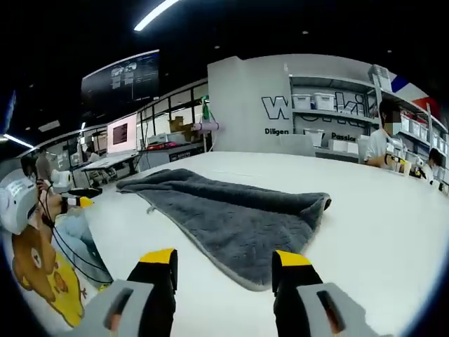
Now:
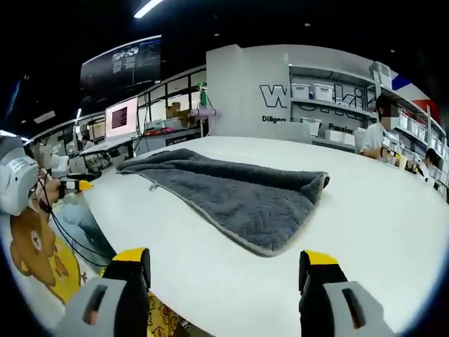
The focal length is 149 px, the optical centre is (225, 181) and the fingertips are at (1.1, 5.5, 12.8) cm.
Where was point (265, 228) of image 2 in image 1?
[258, 260]
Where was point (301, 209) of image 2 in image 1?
[298, 237]
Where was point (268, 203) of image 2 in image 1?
[263, 232]
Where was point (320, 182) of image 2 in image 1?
[321, 206]
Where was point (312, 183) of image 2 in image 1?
[312, 207]
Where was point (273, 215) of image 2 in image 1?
[267, 246]
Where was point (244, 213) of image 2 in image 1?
[237, 243]
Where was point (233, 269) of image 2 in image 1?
[222, 302]
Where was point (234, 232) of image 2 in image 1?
[225, 264]
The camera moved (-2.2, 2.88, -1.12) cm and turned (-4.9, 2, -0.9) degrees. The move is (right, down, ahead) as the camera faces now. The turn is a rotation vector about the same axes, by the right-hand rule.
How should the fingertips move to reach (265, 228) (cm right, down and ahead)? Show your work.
In image 1: (258, 260)
Lens distortion: too large to triangulate
Estimated depth ≈ 21.4 cm
Right of the camera ≈ 6.1 cm
Down from the camera ≈ 7.2 cm
Offset = (right, down, depth) - fingertips = (6.1, 7.2, 21.4) - (1.1, 5.5, 12.8) = (5.0, 1.7, 8.6) cm
If I closed now, would that point be between the fingertips? no
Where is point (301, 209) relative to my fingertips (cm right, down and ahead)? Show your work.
In image 1: (298, 237)
Lens distortion: too large to triangulate
Estimated depth ≈ 25.2 cm
Right of the camera ≈ 14.3 cm
Down from the camera ≈ 5.4 cm
Offset = (right, down, depth) - fingertips = (14.3, 5.4, 25.2) - (1.1, 5.5, 12.8) = (13.2, -0.1, 12.4) cm
If I closed now, would that point be between the fingertips? no
